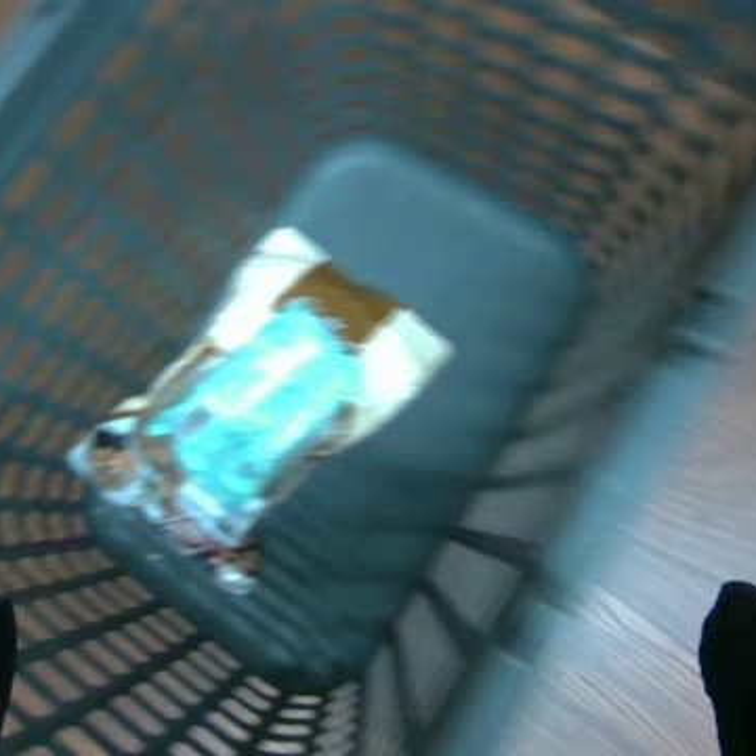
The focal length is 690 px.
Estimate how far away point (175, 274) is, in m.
0.440
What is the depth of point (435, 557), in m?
0.447
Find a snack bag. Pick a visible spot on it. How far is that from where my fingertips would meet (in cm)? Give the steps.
Where the fingertips would meet: pixel (327, 621), depth ≈ 9.5 cm
Snack bag: pixel (311, 360), depth ≈ 44.2 cm
Forward = object depth - fingertip depth = 44.2 - 9.5 = 34.7 cm
Right of the fingertips ≈ -1.4 cm
Down from the fingertips ≈ -4.7 cm
Distance = √(forward² + right² + down²) = √(34.7² + (-1.4)² + (-4.7)²) = 35.0 cm
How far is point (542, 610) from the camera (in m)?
0.199
